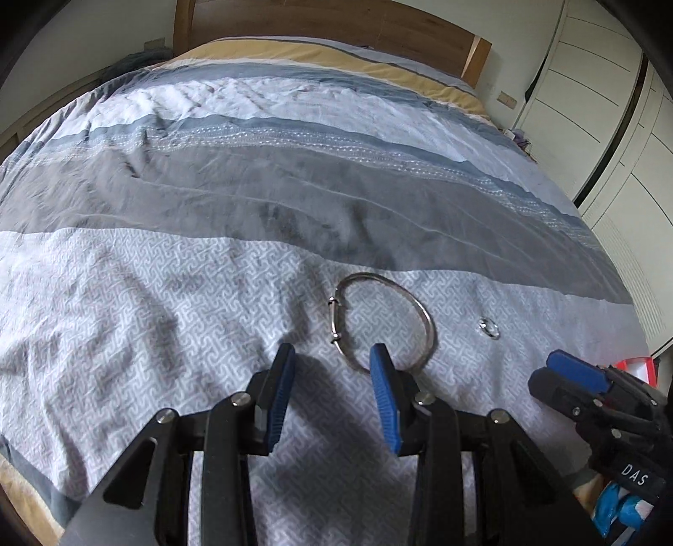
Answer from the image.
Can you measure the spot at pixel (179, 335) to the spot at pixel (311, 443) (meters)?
roughly 0.083 m

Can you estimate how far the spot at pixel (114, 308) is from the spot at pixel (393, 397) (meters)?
Close to 0.149 m.

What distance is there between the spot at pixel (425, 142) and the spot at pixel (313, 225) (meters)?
roughly 0.319 m

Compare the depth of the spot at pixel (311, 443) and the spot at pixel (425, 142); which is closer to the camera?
The spot at pixel (311, 443) is closer.

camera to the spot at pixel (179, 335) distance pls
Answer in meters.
I'd estimate 0.112 m.

